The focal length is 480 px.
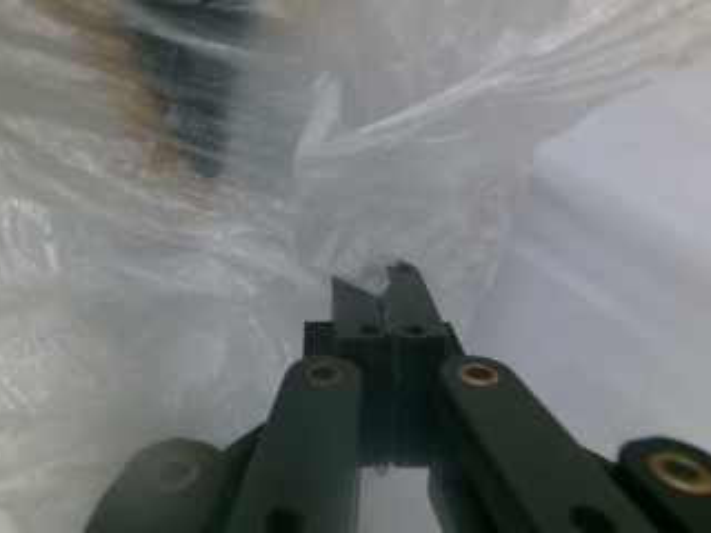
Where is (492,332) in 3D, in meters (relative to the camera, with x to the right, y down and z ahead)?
(0.046, 0.022, 0.166)

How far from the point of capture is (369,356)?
81 mm

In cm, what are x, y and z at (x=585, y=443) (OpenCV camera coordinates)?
(6.8, 5.2, 14.6)

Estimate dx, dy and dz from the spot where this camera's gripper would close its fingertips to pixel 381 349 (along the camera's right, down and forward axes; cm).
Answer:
(0.2, 0.8, -3.1)

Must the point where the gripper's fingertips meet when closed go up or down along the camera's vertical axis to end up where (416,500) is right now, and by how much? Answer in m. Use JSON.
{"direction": "down", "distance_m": 0.060}

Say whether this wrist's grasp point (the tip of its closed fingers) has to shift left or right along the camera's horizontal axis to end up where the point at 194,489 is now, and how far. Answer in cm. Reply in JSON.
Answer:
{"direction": "left", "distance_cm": 2.0}

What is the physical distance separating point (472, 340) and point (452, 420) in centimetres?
10.1

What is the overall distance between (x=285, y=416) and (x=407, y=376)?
25 mm

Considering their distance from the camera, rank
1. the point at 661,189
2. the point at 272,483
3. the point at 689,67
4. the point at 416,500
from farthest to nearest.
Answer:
the point at 689,67 > the point at 661,189 > the point at 416,500 > the point at 272,483

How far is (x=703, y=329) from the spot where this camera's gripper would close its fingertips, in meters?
0.123

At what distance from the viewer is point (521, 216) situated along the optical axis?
0.626ft

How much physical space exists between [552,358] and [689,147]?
118mm

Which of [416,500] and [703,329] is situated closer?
[416,500]

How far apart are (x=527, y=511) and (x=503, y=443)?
11 millimetres

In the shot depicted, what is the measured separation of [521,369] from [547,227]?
0.060m

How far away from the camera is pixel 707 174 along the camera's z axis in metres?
0.199

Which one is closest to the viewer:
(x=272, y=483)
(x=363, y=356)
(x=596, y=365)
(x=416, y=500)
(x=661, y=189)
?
(x=272, y=483)

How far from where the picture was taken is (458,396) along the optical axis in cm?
6.7

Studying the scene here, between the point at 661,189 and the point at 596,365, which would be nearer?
the point at 596,365

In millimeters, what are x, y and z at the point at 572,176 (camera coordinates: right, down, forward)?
(88, -37, 201)

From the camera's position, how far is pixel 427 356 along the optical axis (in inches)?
3.18

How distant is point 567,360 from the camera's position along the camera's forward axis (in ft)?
0.523

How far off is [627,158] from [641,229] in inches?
1.44

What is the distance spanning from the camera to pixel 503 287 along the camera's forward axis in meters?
0.175

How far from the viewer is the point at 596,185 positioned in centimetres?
19.8

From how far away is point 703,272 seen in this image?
175mm

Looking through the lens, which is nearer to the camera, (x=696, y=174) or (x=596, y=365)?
(x=596, y=365)
